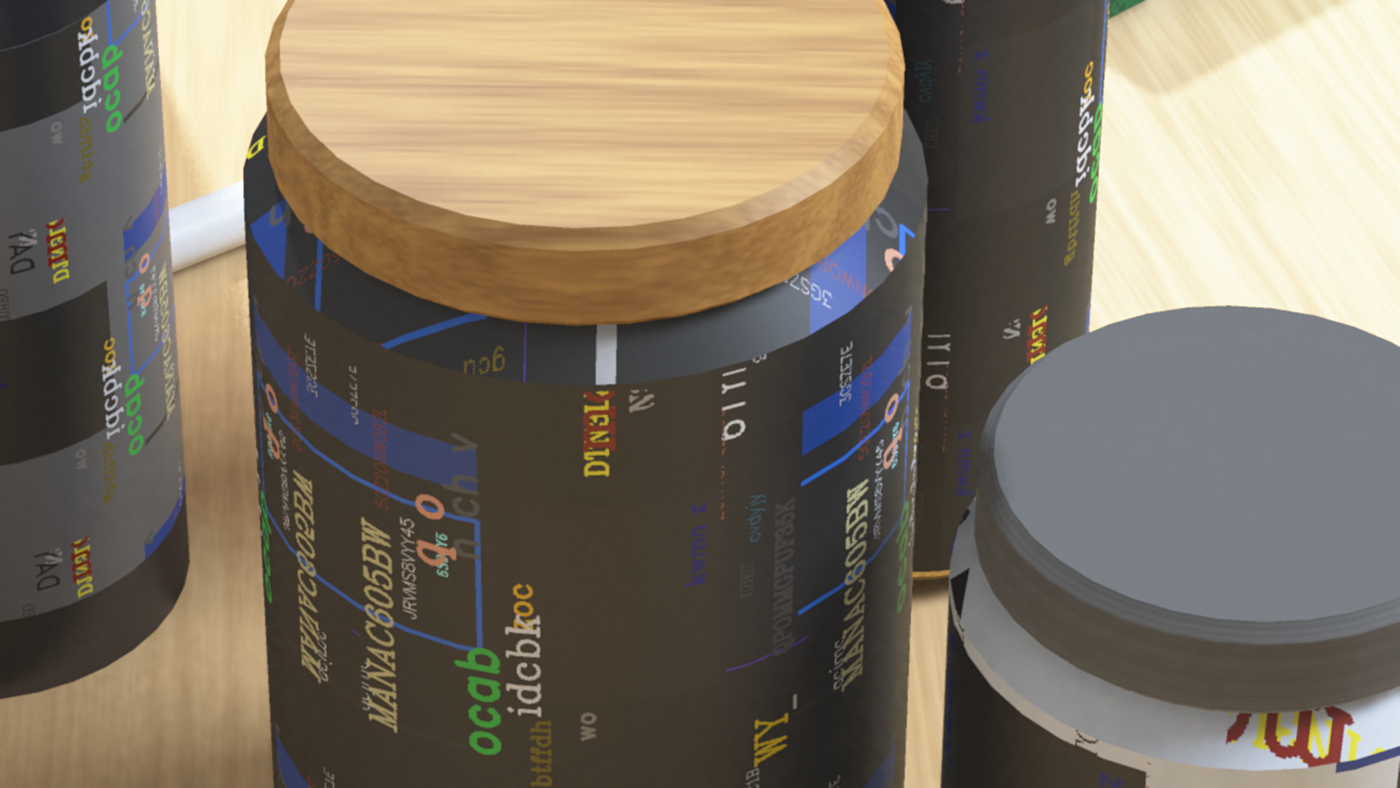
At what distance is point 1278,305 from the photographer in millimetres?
938

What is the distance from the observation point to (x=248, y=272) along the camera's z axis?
747mm

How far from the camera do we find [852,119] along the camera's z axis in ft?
2.37

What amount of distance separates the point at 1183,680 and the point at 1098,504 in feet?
0.09

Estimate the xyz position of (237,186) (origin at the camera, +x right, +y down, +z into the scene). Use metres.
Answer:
(-0.076, -0.034, 0.947)

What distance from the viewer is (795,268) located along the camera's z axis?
71.9 centimetres

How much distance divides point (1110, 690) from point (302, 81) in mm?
127

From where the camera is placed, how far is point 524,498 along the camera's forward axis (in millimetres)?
725

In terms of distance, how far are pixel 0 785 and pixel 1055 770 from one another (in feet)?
0.61

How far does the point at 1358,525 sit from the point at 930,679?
0.15 metres

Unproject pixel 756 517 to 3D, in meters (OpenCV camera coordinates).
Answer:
(0.007, 0.016, 0.734)

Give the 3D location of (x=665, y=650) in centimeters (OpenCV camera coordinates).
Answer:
(-0.4, 3.3, 74.2)

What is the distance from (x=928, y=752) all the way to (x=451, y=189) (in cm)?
17.5

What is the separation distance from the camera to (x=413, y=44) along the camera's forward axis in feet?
2.41

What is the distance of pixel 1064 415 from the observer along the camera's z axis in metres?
0.74

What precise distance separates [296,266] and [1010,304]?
0.15 metres

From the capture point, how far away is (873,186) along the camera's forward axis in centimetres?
72.7

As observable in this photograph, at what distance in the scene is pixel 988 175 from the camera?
83.2 centimetres

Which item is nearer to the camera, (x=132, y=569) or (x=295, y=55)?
(x=295, y=55)

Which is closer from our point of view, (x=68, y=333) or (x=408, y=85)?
(x=408, y=85)
